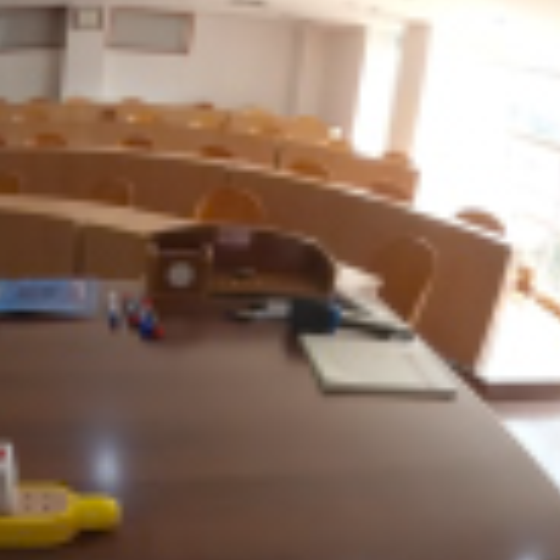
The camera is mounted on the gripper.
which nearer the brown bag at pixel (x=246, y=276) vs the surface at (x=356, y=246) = brown bag at pixel (x=246, y=276)
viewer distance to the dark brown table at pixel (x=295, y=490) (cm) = 60
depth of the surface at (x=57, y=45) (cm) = 664
